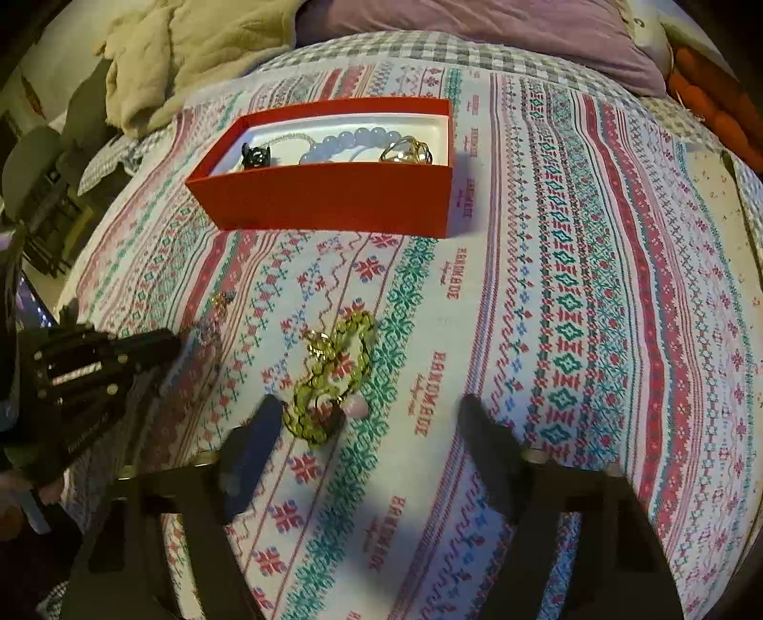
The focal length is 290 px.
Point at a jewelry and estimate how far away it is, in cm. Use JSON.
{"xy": [314, 416], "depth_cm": 15.7}
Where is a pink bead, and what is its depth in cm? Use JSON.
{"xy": [356, 408], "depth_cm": 15.4}
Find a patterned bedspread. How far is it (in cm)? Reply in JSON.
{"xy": [581, 295], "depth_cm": 15.6}
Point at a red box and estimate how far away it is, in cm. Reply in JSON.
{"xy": [366, 197], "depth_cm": 17.7}
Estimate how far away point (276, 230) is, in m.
0.22
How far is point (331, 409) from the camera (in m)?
0.16
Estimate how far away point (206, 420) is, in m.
0.16
